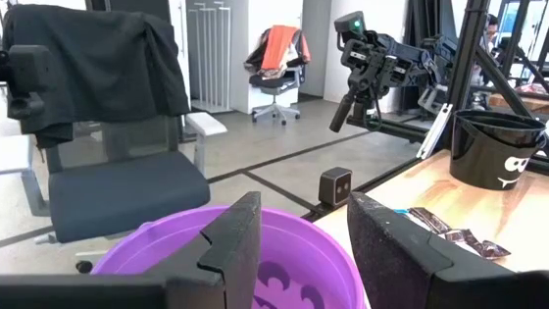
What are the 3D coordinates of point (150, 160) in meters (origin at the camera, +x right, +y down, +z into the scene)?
(-0.446, 0.021, 1.158)

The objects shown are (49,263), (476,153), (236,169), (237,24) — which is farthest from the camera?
(237,24)

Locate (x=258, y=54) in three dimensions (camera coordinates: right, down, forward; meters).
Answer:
(-0.198, -1.242, 3.976)

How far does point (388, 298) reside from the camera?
7.5 cm

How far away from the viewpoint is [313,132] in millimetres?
3324

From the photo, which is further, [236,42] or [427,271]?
[236,42]

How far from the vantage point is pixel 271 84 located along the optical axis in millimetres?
4017

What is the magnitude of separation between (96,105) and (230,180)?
1324 millimetres

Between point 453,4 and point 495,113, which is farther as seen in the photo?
point 453,4

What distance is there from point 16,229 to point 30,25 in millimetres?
1301

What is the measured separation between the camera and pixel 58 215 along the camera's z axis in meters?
0.83

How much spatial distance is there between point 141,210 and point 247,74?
11.225 ft

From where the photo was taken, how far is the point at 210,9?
4088mm

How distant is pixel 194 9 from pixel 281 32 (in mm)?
1287

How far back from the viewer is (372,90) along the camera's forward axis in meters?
0.86

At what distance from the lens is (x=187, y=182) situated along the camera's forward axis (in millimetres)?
1012

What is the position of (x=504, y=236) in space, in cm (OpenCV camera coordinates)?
(28.1, 10.1, 37.8)

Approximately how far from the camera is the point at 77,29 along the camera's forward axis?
3.027ft

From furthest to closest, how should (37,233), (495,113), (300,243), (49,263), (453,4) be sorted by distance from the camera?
(453,4), (37,233), (49,263), (495,113), (300,243)

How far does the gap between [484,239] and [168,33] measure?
104.7cm

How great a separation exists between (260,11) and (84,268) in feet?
11.21

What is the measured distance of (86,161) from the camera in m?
1.09

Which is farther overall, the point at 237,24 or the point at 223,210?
the point at 237,24
